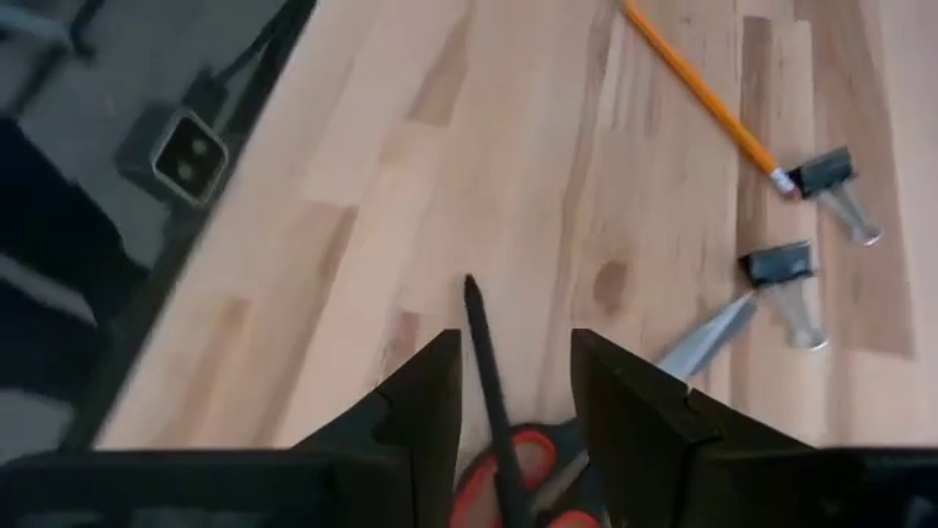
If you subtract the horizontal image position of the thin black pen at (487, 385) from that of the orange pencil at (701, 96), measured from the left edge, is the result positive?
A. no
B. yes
B
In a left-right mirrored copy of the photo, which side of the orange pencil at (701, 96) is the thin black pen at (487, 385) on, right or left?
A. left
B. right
B
